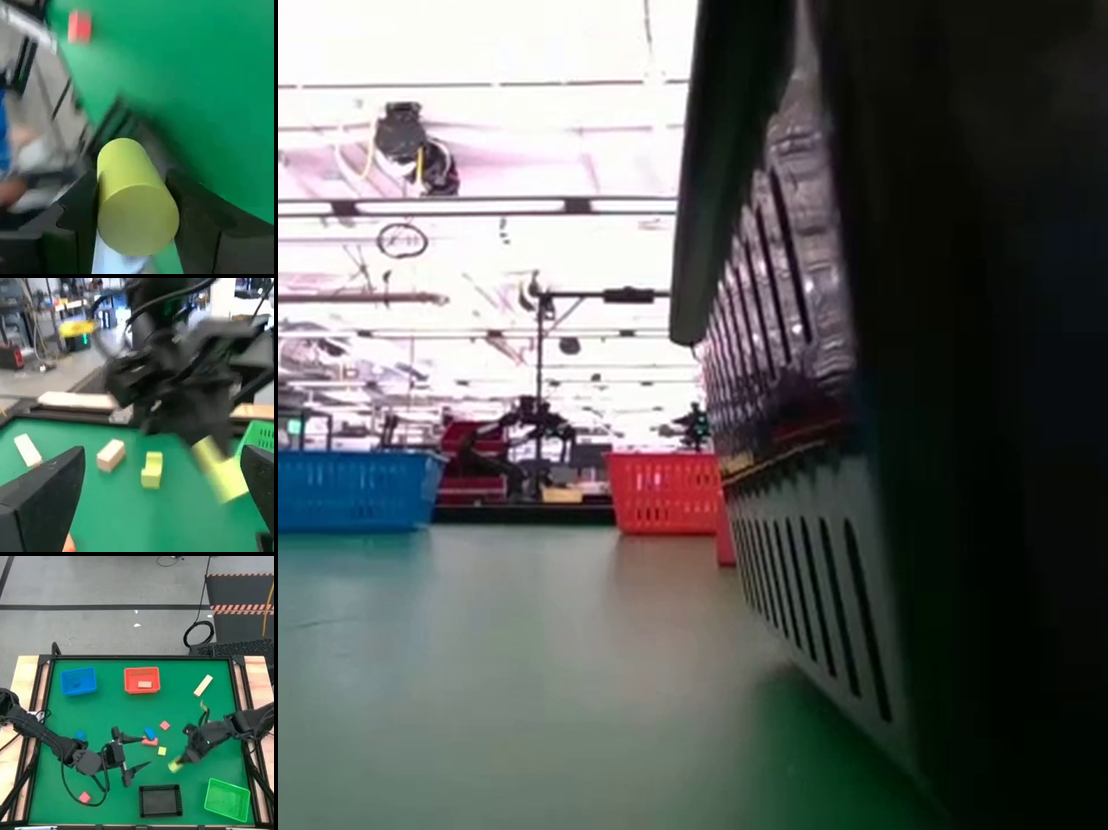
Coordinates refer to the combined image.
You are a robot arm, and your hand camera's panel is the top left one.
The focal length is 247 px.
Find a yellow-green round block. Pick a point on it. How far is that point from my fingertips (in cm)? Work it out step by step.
Where the fingertips would meet: pixel (129, 180), depth ≈ 10.9 cm
Yellow-green round block: pixel (135, 195), depth ≈ 8.0 cm
Forward = object depth − fingertip depth = 8.0 − 10.9 = -2.9 cm
Right of the fingertips ≈ -0.1 cm
Down from the fingertips ≈ 0.0 cm
Straight-line distance = √(forward² + right² + down²) = √((-2.9)² + (-0.1)² + 0.0²) = 2.9 cm
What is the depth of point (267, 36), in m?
0.198
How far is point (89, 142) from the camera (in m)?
0.338
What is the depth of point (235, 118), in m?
0.223
